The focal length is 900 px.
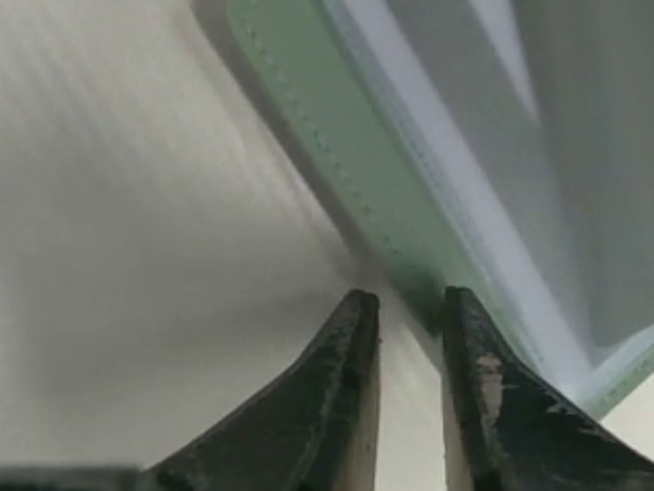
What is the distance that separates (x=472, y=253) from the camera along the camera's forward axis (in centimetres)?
15.4

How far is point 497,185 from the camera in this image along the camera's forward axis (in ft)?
0.496

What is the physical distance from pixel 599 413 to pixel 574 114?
0.196ft

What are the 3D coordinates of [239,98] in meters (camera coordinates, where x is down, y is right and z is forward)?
(-0.023, -0.013, 0.139)

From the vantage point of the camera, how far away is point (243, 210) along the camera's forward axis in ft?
0.470

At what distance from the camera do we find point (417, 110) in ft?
0.473

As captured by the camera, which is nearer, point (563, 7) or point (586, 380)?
point (563, 7)

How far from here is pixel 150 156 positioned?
137 millimetres

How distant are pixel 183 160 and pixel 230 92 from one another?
0.50 inches

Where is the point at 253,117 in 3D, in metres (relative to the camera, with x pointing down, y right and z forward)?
(-0.020, -0.011, 0.140)

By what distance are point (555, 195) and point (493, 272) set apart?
1.7 cm

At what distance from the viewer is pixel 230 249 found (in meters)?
0.144

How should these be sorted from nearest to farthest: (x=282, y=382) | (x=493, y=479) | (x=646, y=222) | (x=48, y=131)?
(x=493, y=479), (x=282, y=382), (x=48, y=131), (x=646, y=222)

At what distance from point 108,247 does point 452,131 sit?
0.057 metres

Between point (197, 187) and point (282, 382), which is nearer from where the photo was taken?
point (282, 382)

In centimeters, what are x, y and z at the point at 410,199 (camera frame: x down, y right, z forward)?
(-0.8, 1.4, 14.8)

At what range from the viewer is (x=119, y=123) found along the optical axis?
13.5 cm

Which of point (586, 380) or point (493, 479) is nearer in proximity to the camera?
point (493, 479)

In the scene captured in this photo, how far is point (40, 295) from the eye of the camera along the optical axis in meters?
0.137

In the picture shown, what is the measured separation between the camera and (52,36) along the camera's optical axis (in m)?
0.129

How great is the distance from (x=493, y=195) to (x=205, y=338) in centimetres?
5.3

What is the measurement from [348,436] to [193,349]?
0.199 ft

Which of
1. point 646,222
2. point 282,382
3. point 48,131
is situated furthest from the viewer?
point 646,222
